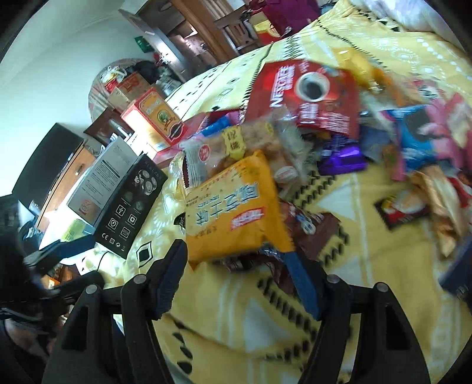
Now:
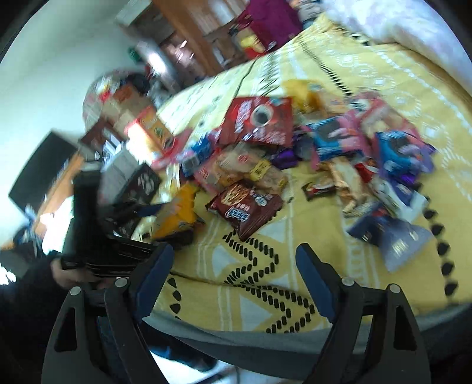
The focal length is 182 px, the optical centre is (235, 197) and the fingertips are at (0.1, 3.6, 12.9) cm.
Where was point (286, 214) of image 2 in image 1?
[357, 252]
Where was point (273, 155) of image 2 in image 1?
[327, 150]
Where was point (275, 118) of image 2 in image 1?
[333, 93]
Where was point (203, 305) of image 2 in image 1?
[223, 374]
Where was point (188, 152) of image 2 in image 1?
[198, 137]
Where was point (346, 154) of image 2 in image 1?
[437, 163]
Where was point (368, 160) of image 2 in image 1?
[459, 174]
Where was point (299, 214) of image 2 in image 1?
[378, 254]
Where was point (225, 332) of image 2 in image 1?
out of view
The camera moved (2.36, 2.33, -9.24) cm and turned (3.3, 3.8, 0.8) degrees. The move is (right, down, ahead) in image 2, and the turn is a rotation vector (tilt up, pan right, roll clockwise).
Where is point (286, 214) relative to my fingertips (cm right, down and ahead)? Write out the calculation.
In image 1: (357, 252)
Lens distortion: too large to triangulate
Depth by eye ≈ 19.7 cm
Right of the camera ≈ 5.7 cm
Down from the camera ≈ 1.9 cm
From the fingertips = (right, down, depth) - fingertips = (5.7, 1.9, 19.7) - (0.1, 3.6, 12.9) = (5.6, -1.7, 6.8) cm
Would closing now pinch that exact spot? no
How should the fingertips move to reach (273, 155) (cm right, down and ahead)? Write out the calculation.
In image 1: (327, 150)
Lens distortion: too large to triangulate
Depth by eye ≈ 23.4 cm
Right of the camera ≈ 5.1 cm
Down from the camera ≈ -5.6 cm
From the fingertips = (right, down, depth) - fingertips = (5.1, -5.6, 23.4) - (0.1, 3.6, 12.9) = (5.0, -9.2, 10.5) cm
Would closing now pinch that exact spot? no
